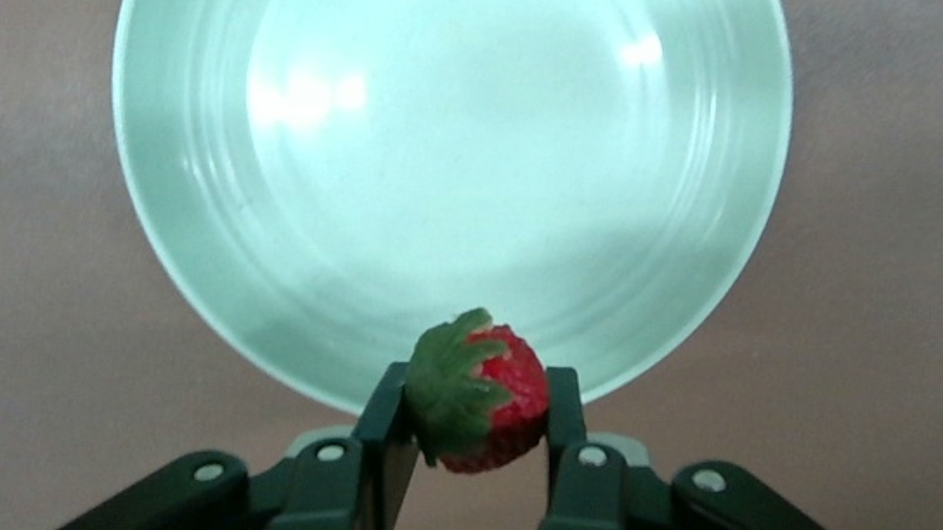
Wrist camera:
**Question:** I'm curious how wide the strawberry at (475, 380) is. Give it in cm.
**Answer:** 3.0 cm

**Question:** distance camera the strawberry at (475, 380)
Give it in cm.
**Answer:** 13.5 cm

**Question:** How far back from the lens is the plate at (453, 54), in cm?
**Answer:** 21.6 cm

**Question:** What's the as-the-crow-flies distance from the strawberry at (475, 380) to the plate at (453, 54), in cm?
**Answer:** 11.4 cm

